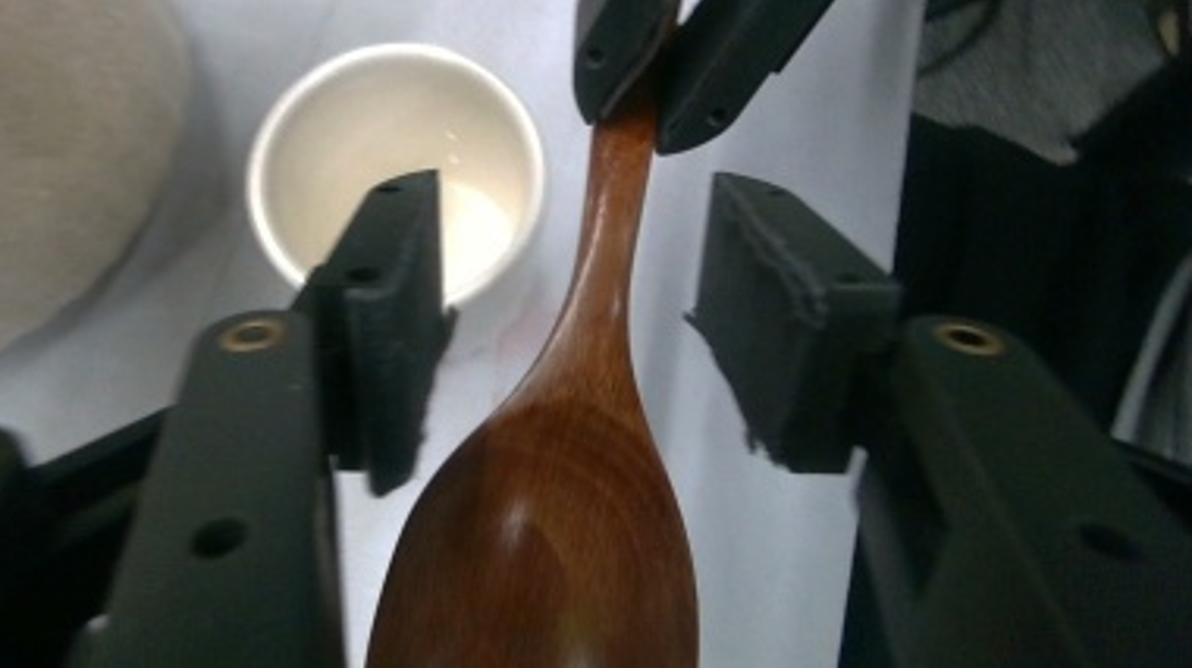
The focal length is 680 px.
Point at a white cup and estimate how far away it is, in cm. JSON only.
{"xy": [396, 111], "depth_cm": 16.3}
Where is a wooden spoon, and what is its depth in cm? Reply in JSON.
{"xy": [537, 581], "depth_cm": 8.3}
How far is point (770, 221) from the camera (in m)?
0.093
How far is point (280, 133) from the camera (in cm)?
14.7
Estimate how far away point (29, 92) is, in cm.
13.8
